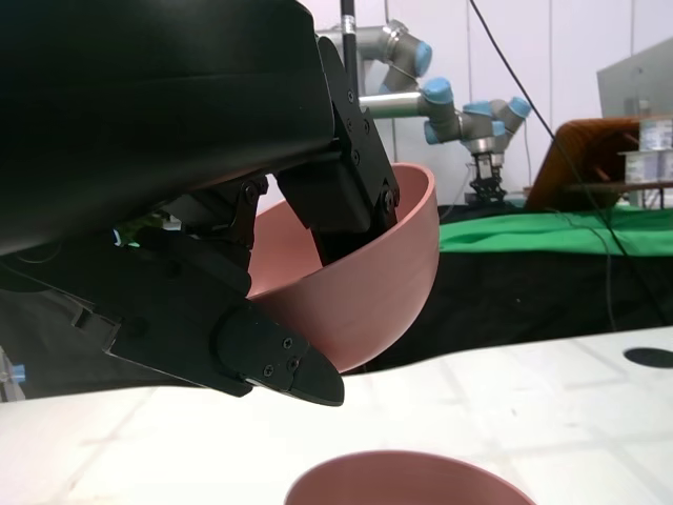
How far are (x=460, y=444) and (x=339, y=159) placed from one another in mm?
316

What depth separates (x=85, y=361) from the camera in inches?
29.09

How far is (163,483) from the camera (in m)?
0.329

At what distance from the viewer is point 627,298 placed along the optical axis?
2.376 ft

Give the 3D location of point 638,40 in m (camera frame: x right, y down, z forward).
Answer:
(1.216, -0.870, 1.692)

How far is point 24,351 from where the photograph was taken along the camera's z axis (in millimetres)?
758

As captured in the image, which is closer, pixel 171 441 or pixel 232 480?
pixel 232 480

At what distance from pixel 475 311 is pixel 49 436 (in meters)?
0.631

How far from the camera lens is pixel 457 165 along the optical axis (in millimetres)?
1680

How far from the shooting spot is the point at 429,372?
0.481 metres

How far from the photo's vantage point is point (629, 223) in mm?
784

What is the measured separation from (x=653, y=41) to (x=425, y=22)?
93.3 cm

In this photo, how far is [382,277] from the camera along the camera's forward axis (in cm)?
13.1

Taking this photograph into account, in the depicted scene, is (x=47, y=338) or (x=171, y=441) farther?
(x=47, y=338)

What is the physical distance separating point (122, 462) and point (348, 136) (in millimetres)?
381

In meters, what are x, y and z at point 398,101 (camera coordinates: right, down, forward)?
(0.147, -0.398, 1.096)

